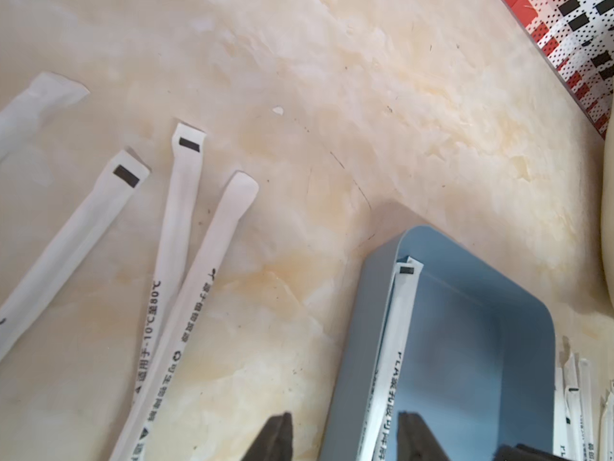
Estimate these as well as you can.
Prompt: Estimate the straight-line distance from the gripper tips to the slate-blue tray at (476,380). Use a full sentence.
Response: The slate-blue tray lies roughly 204 mm from the fingertips.

